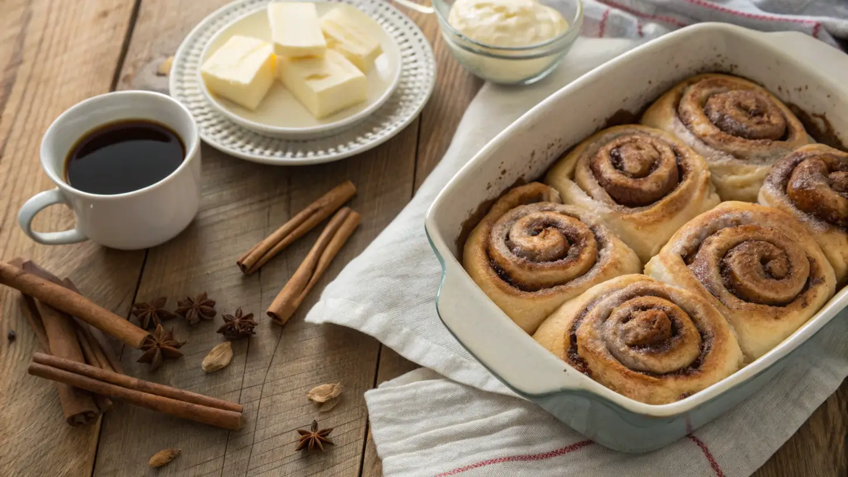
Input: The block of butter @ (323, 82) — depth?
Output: 63.6 cm
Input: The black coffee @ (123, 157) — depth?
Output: 59.5 cm
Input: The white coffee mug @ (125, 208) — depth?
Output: 56.7 cm
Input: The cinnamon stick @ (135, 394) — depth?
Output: 54.1 cm
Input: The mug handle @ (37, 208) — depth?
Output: 57.0 cm
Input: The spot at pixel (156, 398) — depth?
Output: 54.1 cm
